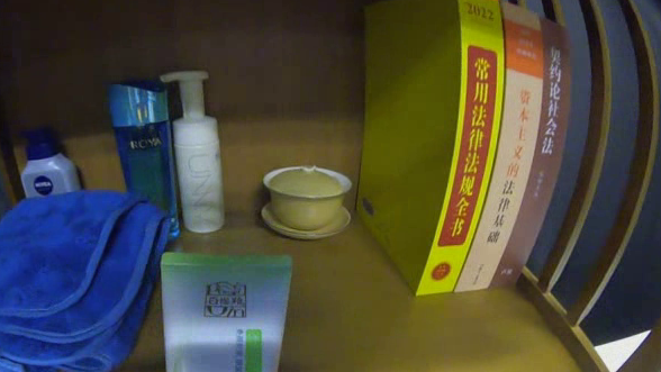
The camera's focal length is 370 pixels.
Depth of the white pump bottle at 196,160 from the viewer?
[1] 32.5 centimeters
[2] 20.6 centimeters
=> [1] 32.5 centimeters
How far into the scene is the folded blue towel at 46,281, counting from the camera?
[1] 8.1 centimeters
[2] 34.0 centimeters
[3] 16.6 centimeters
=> [3] 16.6 centimeters
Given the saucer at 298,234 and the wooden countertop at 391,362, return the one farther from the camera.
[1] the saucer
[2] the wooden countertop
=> [1] the saucer
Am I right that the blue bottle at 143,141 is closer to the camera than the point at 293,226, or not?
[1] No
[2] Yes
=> [2] Yes
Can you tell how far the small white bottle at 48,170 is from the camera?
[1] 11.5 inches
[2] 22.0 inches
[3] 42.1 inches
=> [1] 11.5 inches
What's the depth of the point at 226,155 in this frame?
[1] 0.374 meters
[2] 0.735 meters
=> [1] 0.374 meters
